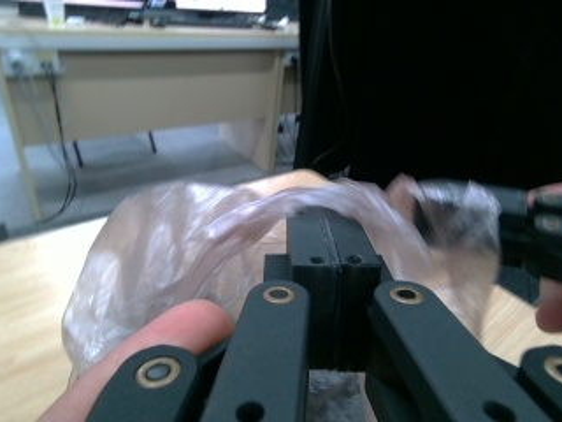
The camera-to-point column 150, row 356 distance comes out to 0.06 metres.
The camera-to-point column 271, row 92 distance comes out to 1.93 metres.
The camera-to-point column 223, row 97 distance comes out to 1.79 metres.
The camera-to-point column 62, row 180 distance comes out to 1.82 metres.
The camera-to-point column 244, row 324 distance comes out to 0.06 metres.
